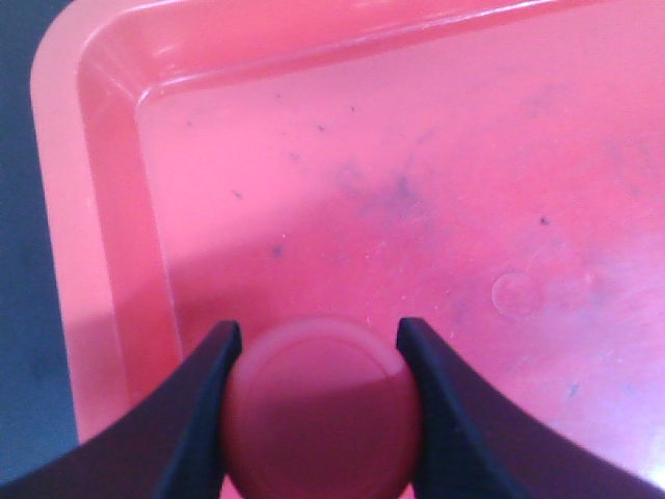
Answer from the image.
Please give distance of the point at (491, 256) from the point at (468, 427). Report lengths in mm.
Approximately 124 mm
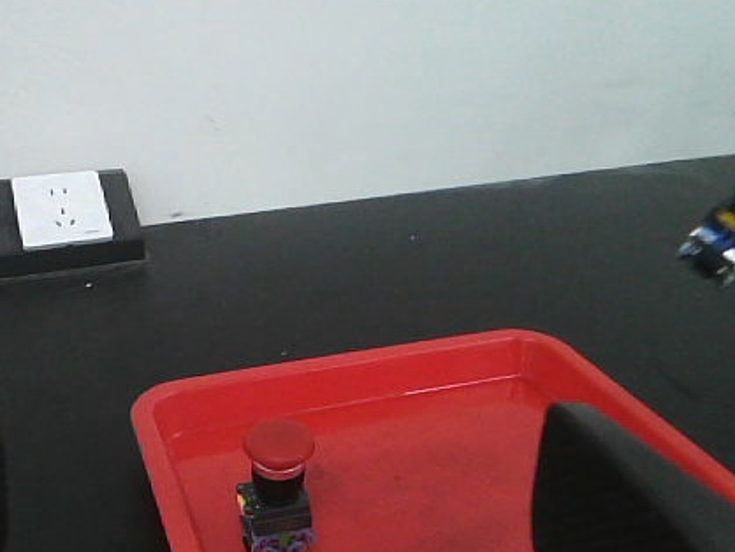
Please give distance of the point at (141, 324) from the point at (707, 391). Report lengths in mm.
Approximately 456 mm
